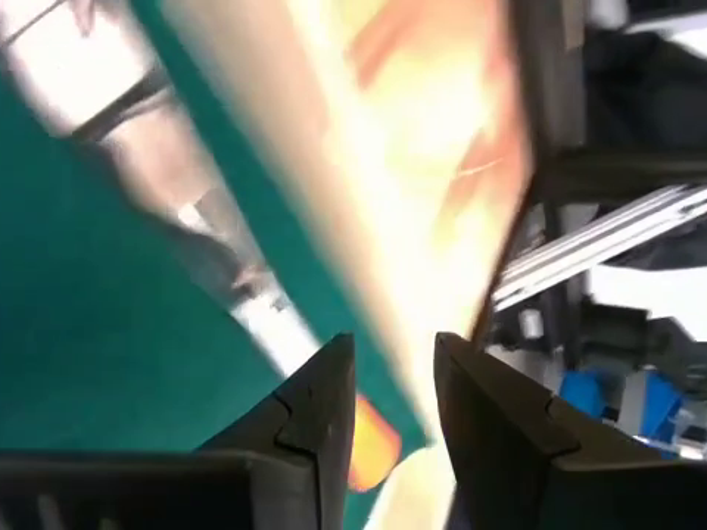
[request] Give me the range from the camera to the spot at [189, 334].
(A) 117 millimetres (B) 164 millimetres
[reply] A
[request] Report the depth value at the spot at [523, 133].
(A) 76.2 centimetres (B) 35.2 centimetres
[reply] B
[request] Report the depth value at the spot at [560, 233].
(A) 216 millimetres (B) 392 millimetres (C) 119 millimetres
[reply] B
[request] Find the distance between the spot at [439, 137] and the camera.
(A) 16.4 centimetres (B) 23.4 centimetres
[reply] B
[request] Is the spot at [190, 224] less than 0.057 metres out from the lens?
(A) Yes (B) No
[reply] B
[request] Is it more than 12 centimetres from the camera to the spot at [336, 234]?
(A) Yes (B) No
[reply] A
